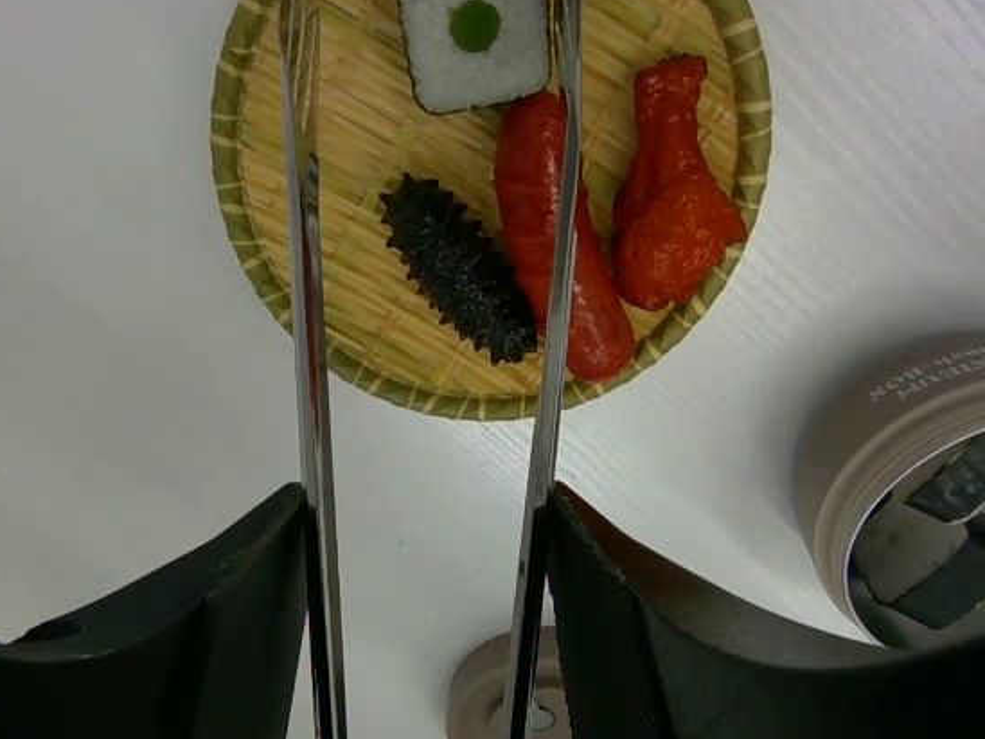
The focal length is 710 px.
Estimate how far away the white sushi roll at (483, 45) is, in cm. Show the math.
True span ≈ 4.0 cm
Endpoints: (407, 45), (549, 45)
Apparent span = 549 − 407 = 142 px
Distance = focal length × true span / apparent span = 710 × 4.0 / 142 = 20.0 cm
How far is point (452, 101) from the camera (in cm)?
20.7
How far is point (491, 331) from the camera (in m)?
0.241
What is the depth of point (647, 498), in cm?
29.6
